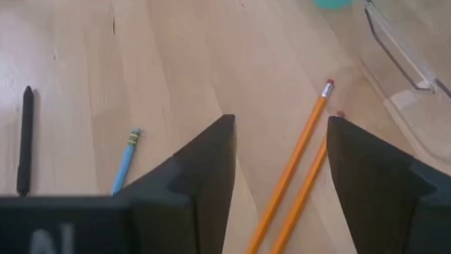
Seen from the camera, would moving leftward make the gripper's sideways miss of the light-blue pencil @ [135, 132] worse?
No.
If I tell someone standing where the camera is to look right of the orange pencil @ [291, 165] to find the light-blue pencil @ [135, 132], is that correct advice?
No.
